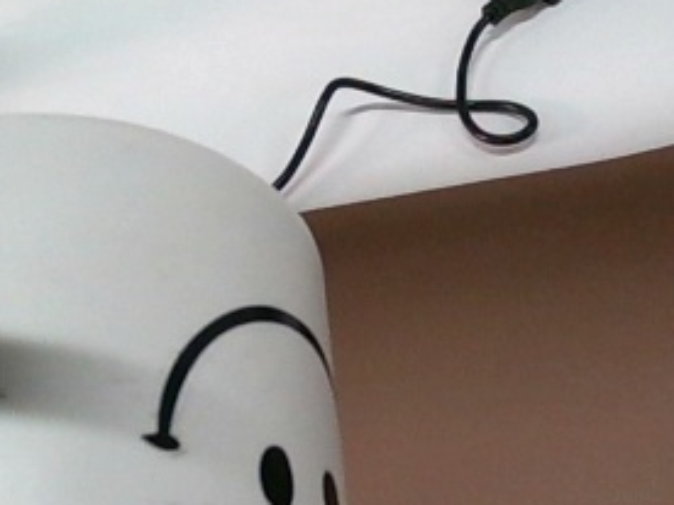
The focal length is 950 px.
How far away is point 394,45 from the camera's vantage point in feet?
2.016

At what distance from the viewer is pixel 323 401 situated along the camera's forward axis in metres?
0.147

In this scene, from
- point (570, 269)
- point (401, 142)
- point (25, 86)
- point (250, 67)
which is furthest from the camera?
point (25, 86)

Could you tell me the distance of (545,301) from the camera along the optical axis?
0.454m

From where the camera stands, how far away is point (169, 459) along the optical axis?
0.392ft

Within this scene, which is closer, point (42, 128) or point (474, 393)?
point (42, 128)

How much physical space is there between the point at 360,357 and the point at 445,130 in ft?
0.532

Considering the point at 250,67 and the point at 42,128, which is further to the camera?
the point at 250,67

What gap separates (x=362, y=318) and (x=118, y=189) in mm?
342

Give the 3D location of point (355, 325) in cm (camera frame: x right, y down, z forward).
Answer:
(1.0, 3.7, 47.6)

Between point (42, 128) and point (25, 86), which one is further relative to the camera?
point (25, 86)

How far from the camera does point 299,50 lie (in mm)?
636

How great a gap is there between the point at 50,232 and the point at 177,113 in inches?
19.83

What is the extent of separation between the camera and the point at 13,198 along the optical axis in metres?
0.138

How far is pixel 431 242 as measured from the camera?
49.6 cm

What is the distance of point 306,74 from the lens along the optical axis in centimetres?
61.9

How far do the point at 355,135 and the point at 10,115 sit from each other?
43.1cm

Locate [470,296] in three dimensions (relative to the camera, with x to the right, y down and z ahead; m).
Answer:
(0.067, 0.022, 0.468)

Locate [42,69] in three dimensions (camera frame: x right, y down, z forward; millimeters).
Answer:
(-203, -127, 697)

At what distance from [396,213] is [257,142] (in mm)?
118

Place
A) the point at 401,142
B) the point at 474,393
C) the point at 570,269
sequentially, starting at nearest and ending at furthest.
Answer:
the point at 474,393, the point at 570,269, the point at 401,142

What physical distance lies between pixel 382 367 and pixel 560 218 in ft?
0.401

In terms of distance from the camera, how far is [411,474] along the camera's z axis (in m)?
0.416
